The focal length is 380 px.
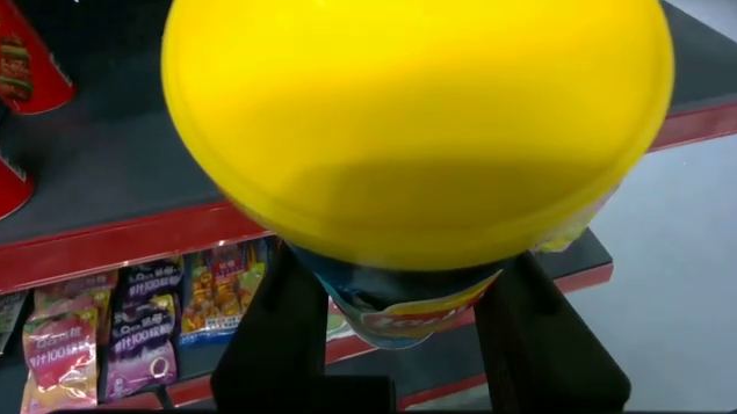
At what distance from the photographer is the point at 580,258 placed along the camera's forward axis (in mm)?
780

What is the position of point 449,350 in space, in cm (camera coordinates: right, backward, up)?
(22.8, -104.8, -40.5)

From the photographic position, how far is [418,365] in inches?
40.19

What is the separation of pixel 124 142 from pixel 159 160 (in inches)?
2.10

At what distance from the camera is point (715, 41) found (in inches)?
19.52

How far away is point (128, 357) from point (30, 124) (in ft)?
1.379

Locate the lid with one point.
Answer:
[416,115]

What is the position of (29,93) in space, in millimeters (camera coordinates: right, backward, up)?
(-353, -392, 119)

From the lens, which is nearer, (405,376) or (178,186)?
(178,186)

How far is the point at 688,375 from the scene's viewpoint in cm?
115.8

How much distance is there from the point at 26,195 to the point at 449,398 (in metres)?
1.060

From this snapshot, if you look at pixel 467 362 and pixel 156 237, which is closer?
pixel 156 237

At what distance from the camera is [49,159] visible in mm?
359

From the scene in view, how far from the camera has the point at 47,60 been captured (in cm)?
39.2

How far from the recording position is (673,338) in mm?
1227

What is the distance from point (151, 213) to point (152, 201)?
0.50 inches

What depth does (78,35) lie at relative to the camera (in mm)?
475

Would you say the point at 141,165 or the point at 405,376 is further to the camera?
the point at 405,376
